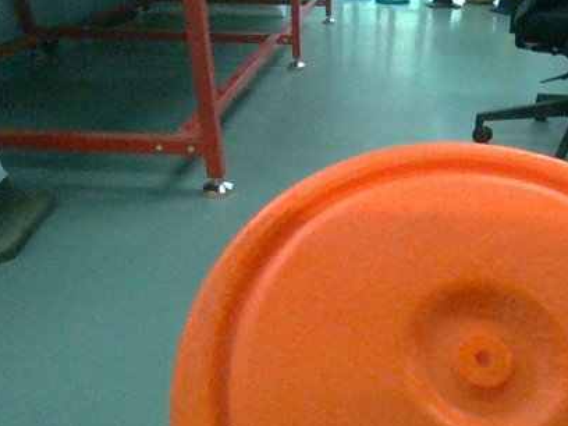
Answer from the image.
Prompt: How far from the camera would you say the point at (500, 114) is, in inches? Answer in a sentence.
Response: The camera sees the point at (500, 114) at a depth of 70.6in.

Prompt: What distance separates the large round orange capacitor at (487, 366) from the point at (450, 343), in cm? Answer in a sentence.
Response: The estimated distance from the point at (450, 343) to the large round orange capacitor at (487, 366) is 0.5cm.

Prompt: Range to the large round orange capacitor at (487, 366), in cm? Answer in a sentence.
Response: The distance from the camera to the large round orange capacitor at (487, 366) is 6.5cm.

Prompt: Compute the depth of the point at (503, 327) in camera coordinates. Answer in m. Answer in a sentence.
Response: Looking through the camera, the point at (503, 327) is about 0.067m away.

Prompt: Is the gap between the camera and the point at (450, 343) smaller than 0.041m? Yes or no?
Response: no

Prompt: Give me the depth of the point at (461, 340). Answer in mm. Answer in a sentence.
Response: The distance from the camera to the point at (461, 340) is 68mm.

